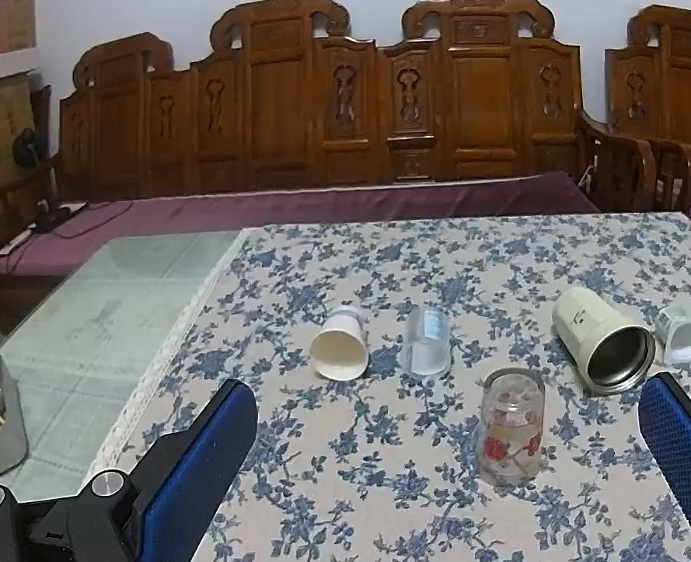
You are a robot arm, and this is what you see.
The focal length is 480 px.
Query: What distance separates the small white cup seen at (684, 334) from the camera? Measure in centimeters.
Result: Looks like 47.8 centimeters.
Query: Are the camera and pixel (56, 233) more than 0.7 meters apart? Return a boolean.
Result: True
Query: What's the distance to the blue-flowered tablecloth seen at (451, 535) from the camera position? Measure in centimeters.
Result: Around 36.7 centimeters.
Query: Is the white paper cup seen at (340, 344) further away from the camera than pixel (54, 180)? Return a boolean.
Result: False
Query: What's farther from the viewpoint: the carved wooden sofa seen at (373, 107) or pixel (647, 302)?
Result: The farther one is the carved wooden sofa seen at (373, 107).
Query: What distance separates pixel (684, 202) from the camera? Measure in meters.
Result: 0.942 meters from the camera.
